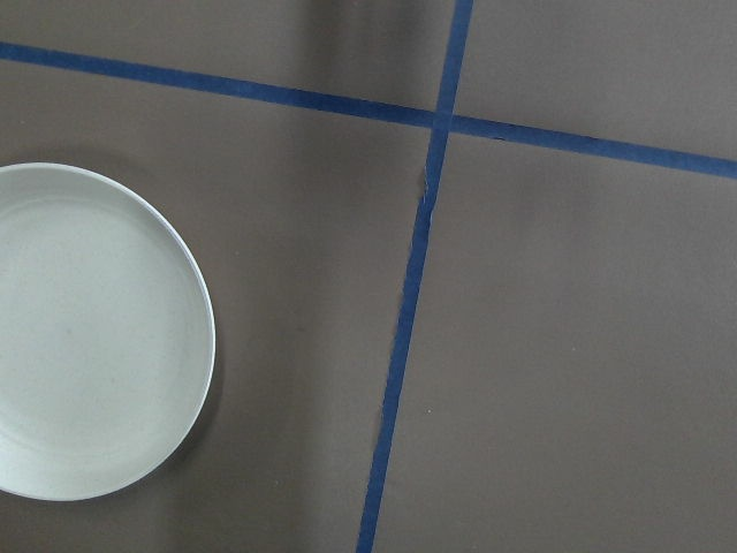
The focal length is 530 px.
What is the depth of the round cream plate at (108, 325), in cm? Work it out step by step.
Actual span ≈ 18.8 cm
Edge pixels: (107, 179), (107, 492)
Span in pixels = 492 - 179 = 313 px
Distance from the camera = focal length * actual span / span in pixels = 530 * 18.8 / 313 = 31.8 cm
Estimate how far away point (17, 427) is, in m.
0.332
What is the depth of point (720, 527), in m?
0.326
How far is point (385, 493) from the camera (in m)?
0.334
